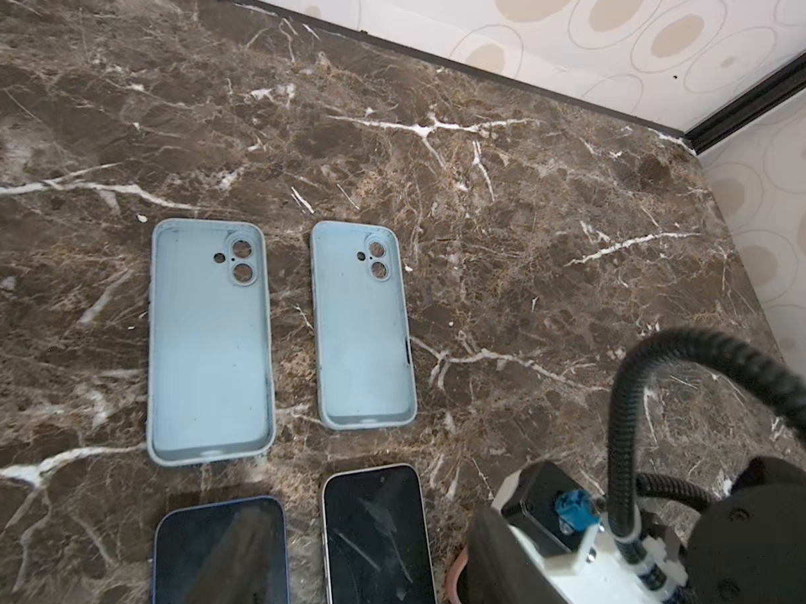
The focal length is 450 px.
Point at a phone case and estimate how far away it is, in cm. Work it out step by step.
Pixel: (208, 294)
Opposite edges: (211, 220), (211, 460)
Size in pixels = 460 - 220 = 240 px
Physical size: about 15.2 cm
Depth = focal length * physical size / size in pixels = 450 * 15.2 / 240 = 28.5 cm
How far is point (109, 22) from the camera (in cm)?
35.4
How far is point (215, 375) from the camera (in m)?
0.289
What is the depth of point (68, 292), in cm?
27.5
